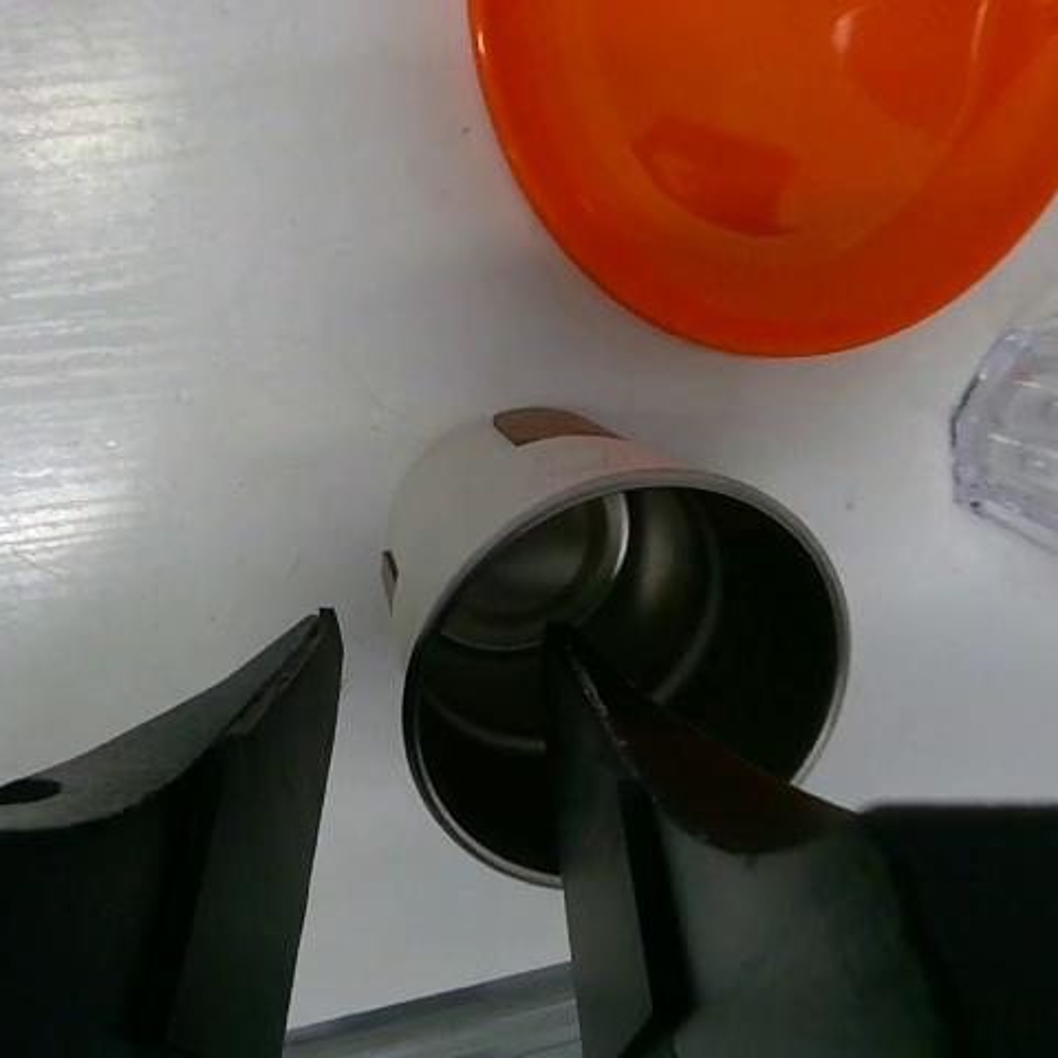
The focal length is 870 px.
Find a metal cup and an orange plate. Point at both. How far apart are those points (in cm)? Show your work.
Metal cup: at (536, 519), depth ≈ 12.5 cm
Orange plate: at (781, 177), depth ≈ 19.5 cm
Difference across the image ≈ 10.0 cm
Depth difference = 19.5 - 12.5 = 7.0 cm
Distance = sqrt(difference across the image^2 + depth difference^2) = sqrt(10.0^2 + 7.0^2) = 12.2 cm
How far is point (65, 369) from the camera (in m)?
0.18
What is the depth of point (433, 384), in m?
0.20
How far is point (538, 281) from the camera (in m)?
0.20
